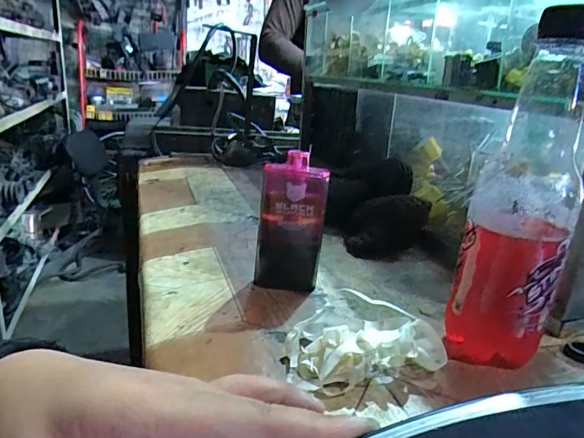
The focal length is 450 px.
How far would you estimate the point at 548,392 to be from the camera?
6.54 inches

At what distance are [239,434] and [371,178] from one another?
0.350 m

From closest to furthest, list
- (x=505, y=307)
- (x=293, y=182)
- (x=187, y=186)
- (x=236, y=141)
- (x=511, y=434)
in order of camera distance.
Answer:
(x=511, y=434), (x=505, y=307), (x=293, y=182), (x=187, y=186), (x=236, y=141)

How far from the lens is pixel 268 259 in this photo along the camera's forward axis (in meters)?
0.341

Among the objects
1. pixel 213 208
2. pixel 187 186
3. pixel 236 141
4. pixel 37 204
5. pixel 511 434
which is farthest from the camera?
pixel 37 204

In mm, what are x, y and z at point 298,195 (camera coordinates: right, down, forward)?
(5, -17, 318)

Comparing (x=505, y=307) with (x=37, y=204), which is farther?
(x=37, y=204)

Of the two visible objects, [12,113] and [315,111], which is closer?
[315,111]

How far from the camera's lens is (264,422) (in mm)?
152

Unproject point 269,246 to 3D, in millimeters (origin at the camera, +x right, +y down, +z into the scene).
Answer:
(-17, 20, 337)

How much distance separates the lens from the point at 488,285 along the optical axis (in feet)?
0.847

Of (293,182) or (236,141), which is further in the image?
(236,141)

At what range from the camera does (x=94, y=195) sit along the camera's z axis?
99.15 inches

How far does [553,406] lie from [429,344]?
0.098 meters

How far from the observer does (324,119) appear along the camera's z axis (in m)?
0.795

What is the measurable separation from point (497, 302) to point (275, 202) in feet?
0.508

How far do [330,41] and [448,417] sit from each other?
616mm

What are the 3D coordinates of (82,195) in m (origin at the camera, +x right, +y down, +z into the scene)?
(-1.177, -0.130, 2.533)

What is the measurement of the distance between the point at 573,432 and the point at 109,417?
159 millimetres

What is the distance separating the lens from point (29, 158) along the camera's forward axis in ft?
7.605

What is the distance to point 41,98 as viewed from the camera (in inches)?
83.99

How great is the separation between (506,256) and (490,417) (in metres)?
0.112

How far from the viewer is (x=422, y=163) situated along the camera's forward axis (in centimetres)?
57.2
